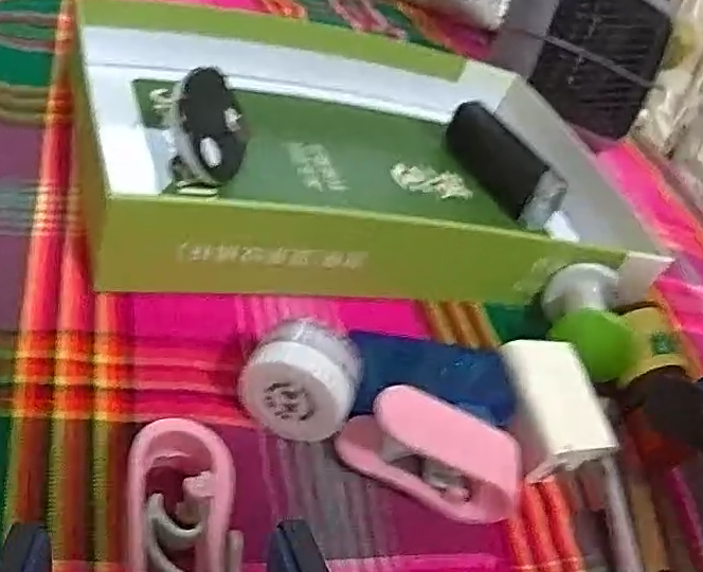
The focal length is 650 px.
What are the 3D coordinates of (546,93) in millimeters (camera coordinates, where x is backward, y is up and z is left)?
(-382, 118, -127)

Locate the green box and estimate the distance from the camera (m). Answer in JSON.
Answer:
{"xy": [326, 267], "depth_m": 0.198}

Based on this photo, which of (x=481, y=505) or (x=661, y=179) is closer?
(x=481, y=505)

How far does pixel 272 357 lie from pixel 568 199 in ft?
0.75

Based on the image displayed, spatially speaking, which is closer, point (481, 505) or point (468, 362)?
point (481, 505)

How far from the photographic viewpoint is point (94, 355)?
6.21 inches

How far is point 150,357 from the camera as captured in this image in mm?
165

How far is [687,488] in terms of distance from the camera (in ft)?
0.73

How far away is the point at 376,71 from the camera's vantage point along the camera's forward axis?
32.3cm

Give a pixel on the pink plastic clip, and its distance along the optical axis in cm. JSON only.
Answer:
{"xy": [185, 534], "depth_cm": 12.4}

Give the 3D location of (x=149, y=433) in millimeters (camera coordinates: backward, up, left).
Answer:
(-132, -32, 43)

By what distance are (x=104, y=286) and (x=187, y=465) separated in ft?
0.20

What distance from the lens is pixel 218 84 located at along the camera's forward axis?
0.23 metres

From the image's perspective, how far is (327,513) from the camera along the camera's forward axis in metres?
0.15

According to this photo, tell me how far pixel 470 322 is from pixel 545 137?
155 millimetres

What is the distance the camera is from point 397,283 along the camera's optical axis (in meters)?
0.21

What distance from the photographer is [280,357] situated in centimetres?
15.0

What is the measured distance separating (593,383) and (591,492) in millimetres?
43

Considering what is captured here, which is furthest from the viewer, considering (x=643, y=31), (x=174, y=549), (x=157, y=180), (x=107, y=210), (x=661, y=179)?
(x=661, y=179)
